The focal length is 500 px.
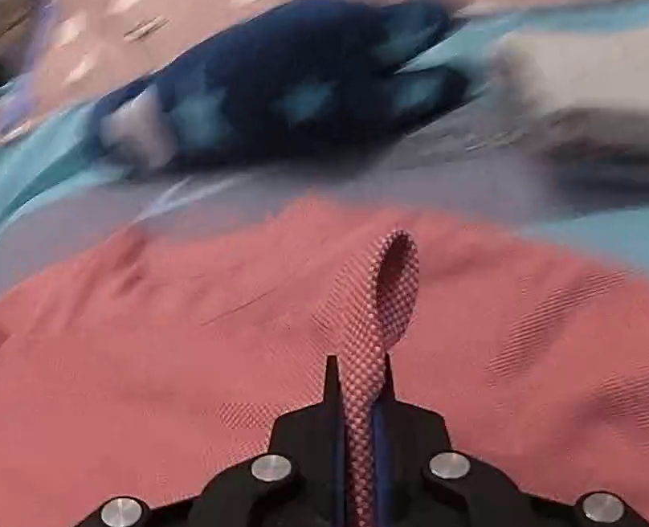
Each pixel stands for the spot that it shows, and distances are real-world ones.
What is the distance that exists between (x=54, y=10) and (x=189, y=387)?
1082mm

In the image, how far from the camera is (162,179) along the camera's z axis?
15.17 inches

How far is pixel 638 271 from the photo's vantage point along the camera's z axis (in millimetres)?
182

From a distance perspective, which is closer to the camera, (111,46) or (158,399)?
(158,399)

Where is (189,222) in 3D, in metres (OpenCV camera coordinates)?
(-0.087, -0.026, 0.309)

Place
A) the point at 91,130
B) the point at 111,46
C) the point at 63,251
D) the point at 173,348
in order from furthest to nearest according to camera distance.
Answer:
the point at 111,46 → the point at 91,130 → the point at 63,251 → the point at 173,348

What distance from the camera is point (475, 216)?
0.771 ft

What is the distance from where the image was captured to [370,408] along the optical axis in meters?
0.100

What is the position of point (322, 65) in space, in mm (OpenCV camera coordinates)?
(-2, -113, 267)

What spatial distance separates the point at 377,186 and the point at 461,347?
0.119 meters

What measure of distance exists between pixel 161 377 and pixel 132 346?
0.111ft

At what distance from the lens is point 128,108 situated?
370mm

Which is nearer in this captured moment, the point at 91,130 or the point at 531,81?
the point at 531,81

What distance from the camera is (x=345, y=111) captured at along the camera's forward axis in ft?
0.923

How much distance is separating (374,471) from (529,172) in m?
0.205

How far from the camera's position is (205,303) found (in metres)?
0.246

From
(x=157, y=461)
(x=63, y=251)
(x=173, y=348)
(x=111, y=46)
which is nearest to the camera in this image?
(x=157, y=461)

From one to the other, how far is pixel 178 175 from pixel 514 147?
0.249 m

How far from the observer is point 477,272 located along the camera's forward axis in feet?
0.665

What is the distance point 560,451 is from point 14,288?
362 mm

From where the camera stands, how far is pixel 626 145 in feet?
0.651

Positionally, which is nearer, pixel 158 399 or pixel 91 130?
pixel 158 399

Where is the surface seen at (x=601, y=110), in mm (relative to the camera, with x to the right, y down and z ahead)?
(126, -70, 193)
